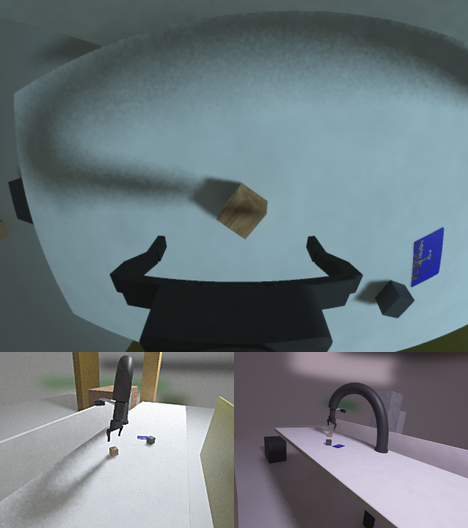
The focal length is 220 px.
camera range to the card at column 427, row 257 (centimetres): 20.9
distance camera to the cube at column 243, row 211 (centimetres): 20.0
the surface at column 312, row 179 camera range (centimetres): 21.5
d(the cube at column 243, row 211, the card at column 427, row 257) (centimetres): 26.9
the surface at column 123, row 87 depth (centimetres): 22.6
camera depth of the surface at column 333, row 139 (centimetres): 20.2
